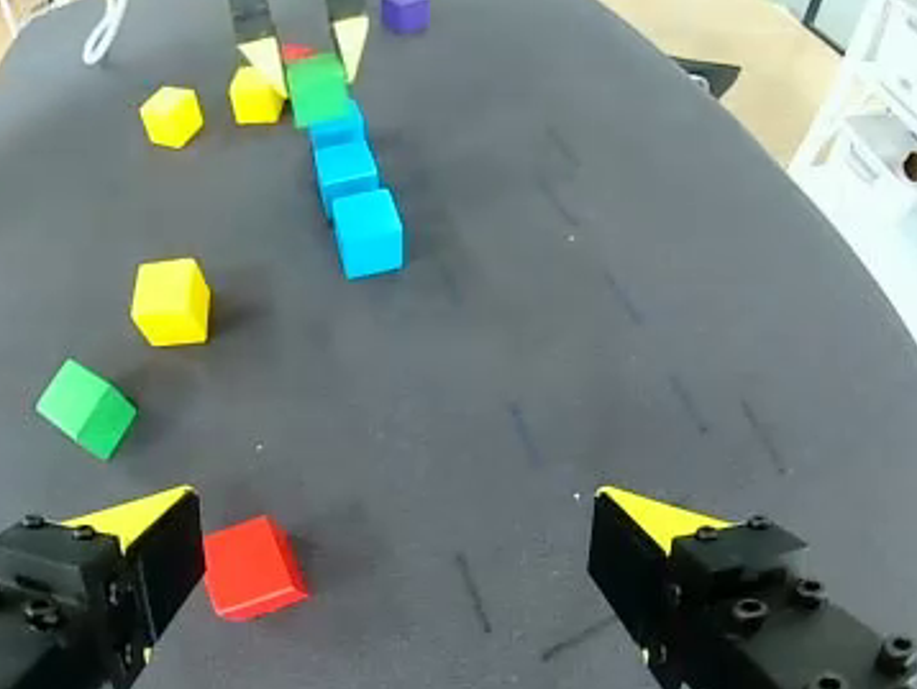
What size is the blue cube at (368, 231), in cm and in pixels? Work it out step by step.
Physical size ≈ 4.1 cm
Edges: (360, 192), (378, 272)
Size in the image = √((378 − 360)² + (272 − 192)²) = 82 px
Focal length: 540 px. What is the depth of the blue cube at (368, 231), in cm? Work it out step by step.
Distance = focal length × physical size ÷ size in the image = 540 × 4.1 ÷ 82 = 27.0 cm
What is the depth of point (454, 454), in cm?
22.3
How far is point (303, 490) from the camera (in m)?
0.213
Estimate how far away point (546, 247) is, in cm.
29.1
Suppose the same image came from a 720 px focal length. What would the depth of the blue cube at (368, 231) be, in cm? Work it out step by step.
Distance = focal length × physical size ÷ size in the image = 720 × 4.1 ÷ 82 = 36.0 cm
